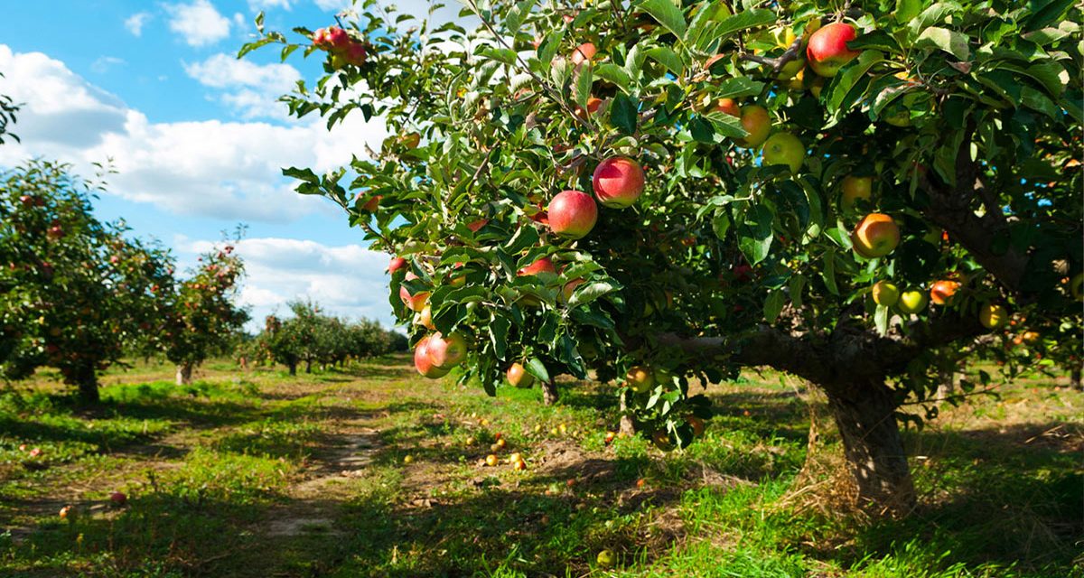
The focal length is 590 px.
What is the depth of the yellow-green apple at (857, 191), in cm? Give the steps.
Edges: (841, 191), (872, 191)
Real span ≈ 12.5 cm
Span in the image = 872 − 841 = 31 px
Distance from the camera = focal length × real span / span in the image = 590 × 12.5 / 31 = 237.9 cm
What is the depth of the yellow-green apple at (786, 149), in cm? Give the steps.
Edges: (762, 152), (805, 152)
Real span ≈ 14.6 cm
Span in the image = 805 − 762 = 43 px
Distance from the camera = focal length × real span / span in the image = 590 × 14.6 / 43 = 200.3 cm
